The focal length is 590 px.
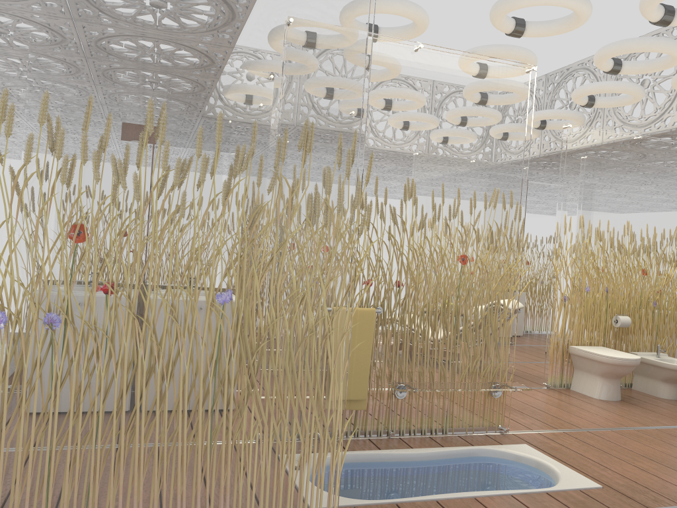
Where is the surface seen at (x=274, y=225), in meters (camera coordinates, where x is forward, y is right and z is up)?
(2.30, -0.25, 0.11)

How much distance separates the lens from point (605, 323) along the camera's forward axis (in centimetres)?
594

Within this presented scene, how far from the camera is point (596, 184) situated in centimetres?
585

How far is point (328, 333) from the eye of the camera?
2.39 metres

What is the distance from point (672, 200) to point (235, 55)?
5.53 metres

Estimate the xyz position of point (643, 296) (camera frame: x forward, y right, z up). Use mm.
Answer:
(6079, 3164, -435)

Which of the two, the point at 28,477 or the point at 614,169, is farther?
the point at 614,169

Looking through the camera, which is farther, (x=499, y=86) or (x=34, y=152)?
(x=499, y=86)

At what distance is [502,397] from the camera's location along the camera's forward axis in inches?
162

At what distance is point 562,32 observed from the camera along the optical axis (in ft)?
14.7

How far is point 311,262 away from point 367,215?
334 mm

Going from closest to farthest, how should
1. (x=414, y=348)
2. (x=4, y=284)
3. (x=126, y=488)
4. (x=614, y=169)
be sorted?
1. (x=4, y=284)
2. (x=126, y=488)
3. (x=414, y=348)
4. (x=614, y=169)

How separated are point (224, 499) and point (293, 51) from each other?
177 cm

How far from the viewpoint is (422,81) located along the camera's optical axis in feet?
12.6

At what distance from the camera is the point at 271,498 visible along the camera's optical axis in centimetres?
234

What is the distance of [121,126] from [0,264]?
0.63 metres

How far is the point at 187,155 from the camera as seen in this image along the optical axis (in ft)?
7.20

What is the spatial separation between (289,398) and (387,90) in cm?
223

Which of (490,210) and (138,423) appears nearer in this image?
(138,423)

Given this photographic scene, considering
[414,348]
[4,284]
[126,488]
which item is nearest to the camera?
[4,284]

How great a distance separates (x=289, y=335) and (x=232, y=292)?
0.29 m

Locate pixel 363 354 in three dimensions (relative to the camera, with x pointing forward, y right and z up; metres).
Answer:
(3.69, 0.16, -0.63)

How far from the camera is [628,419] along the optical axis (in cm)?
483
